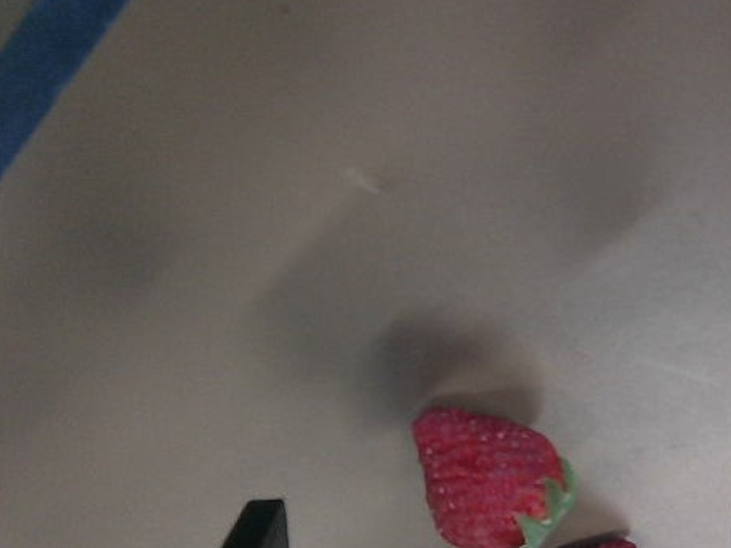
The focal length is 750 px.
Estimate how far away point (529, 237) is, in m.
0.163
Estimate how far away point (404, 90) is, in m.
0.141
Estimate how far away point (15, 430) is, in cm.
18.9
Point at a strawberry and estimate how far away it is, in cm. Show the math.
Location: (497, 479)
Edges: (419, 454), (559, 516)
Size in the image = sqrt((559 - 419)^2 + (516 - 454)^2) = 153 px
Real size: about 3.8 cm
Depth = focal length * real size / size in the image = 750 * 3.8 / 153 = 18.6 cm
